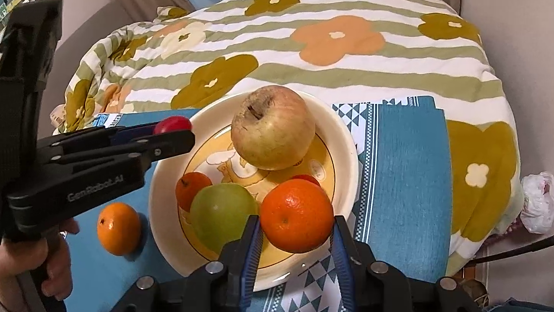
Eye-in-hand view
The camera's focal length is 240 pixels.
Q1. To push the blue cloth at (405, 170) aside, should the gripper travel along the right or left part of the frame?
(A) left
(B) right
A1. B

Q2. If image x increased to the left instead, would the x of the loose orange at (118, 227) minus the x of the green fruit at (222, 214) be positive or negative?
(A) positive
(B) negative
A2. A

Q3. Suppose a light puff of air blows the loose orange at (118, 227) slightly toward the camera's left. Do the loose orange at (118, 227) and the green fruit at (222, 214) end up closer together or further apart?
(A) closer together
(B) further apart
A3. B

Q4. Suppose two grippers wait at opposite side edges of the image. Which one, right or left, has the shorter reach to the blue cloth at (405, 170)?
(A) right
(B) left
A4. A

